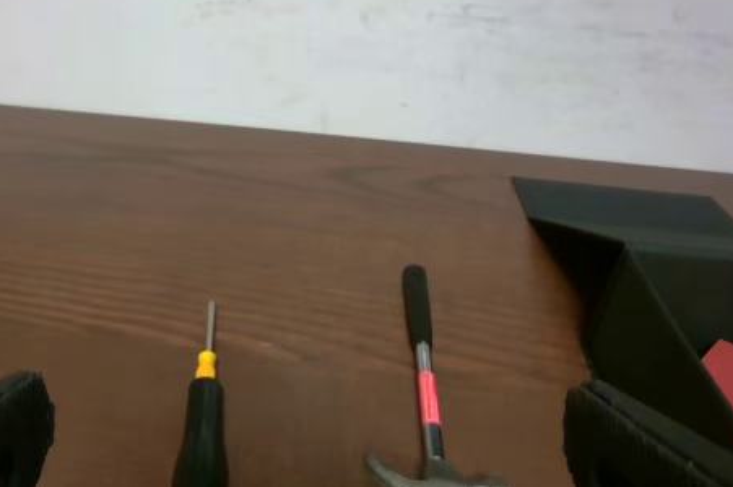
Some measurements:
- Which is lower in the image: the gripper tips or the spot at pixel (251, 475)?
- The spot at pixel (251, 475).
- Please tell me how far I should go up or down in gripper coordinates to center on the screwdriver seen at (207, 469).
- 13.9cm down.
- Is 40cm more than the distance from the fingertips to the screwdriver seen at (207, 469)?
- Yes.
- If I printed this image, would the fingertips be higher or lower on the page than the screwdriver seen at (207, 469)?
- Higher.
